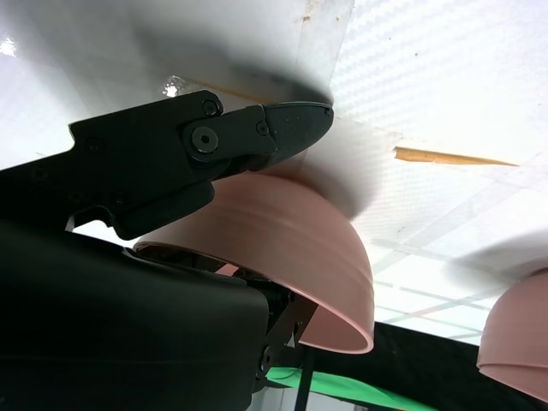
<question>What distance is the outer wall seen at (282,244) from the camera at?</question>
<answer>The camera is 0.123 metres from the outer wall seen at (282,244).</answer>
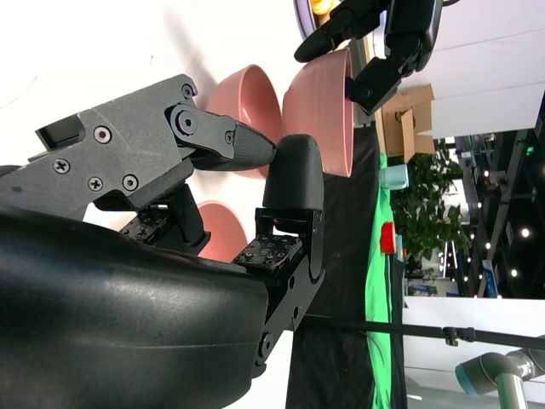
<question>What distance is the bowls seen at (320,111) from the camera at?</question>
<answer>The camera is 0.305 metres from the bowls seen at (320,111).</answer>
